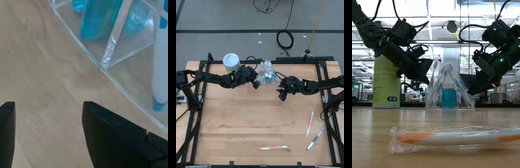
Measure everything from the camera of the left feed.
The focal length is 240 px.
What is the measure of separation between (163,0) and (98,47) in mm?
77

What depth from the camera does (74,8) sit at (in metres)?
0.198

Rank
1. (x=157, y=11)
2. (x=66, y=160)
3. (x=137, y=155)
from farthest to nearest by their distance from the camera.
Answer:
(x=66, y=160) → (x=157, y=11) → (x=137, y=155)

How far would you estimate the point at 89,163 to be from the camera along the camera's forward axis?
155mm

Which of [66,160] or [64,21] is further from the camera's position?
[64,21]

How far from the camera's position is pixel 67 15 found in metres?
0.200

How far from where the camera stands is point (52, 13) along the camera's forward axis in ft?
0.657

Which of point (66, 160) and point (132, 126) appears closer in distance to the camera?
point (132, 126)

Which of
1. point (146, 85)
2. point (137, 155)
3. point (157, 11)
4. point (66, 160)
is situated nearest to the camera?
point (137, 155)

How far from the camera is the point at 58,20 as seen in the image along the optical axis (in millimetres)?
197

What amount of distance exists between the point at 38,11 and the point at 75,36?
0.133ft

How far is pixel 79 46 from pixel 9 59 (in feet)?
0.182

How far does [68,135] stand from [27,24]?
0.096 m

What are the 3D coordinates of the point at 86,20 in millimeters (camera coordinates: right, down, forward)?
(1, -45, 171)

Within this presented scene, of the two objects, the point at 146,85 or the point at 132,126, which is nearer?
the point at 132,126

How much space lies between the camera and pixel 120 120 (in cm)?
9.0

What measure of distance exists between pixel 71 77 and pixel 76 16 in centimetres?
5.6

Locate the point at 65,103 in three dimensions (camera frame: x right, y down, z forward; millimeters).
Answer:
(-14, 14, 169)

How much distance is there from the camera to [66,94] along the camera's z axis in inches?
6.76

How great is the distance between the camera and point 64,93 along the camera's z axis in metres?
0.172

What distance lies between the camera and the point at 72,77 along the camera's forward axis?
6.99 inches

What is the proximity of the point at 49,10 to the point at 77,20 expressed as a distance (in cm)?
2.6

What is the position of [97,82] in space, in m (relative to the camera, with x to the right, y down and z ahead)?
(0.009, -0.001, 0.178)
